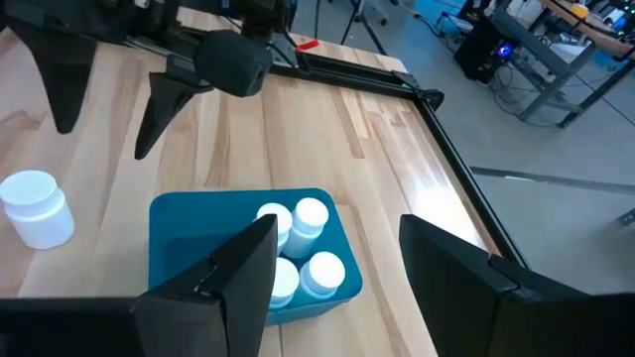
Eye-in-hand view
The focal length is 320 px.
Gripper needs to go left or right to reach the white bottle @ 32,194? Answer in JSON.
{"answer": "left"}
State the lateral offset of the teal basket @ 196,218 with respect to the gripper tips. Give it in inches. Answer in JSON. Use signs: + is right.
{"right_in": -5.3}
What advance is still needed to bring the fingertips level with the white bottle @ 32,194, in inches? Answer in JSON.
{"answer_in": 5.5}
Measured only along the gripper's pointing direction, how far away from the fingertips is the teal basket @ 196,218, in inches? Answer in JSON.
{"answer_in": 8.0}
